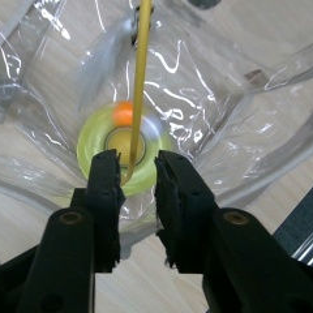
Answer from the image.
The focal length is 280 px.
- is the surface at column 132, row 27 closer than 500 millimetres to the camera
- yes
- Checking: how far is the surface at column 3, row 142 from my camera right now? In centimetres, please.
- 27.4 centimetres
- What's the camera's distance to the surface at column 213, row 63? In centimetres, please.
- 32.4 centimetres
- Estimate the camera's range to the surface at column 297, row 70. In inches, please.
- 13.7 inches
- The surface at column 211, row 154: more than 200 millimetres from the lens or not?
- yes
